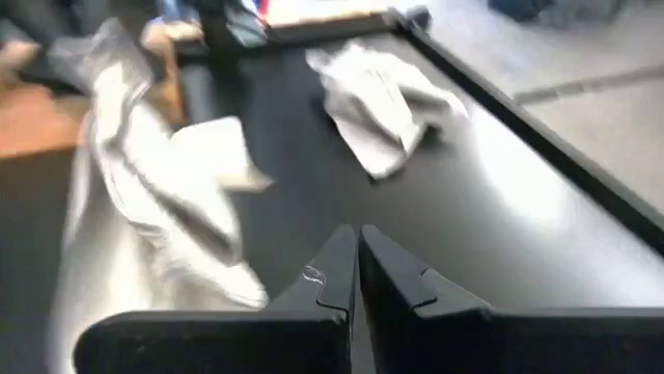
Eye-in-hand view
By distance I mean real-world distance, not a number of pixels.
The spot at column 82, row 74 and the spot at column 555, row 30: distance? Round it. Reply in plain English. -> Straight line: 3.51 m.
From where this photo was taken, how far away is the spot at column 450, row 19? Round it. Reply in plain English. -> I'd say 2.90 m.
how far past the spot at column 82, row 74 is the spot at column 216, row 62, depth-wise
Round it. Reply in plain English. -> Something like 0.44 m.
From the camera, how far is the spot at column 390, row 329? Round it. Reply in plain English. -> Depth: 0.07 m.
Determine the additional camera distance of the spot at column 578, row 47 over the spot at column 58, row 149. Round it. Reply in plain English. -> About 2.15 m.
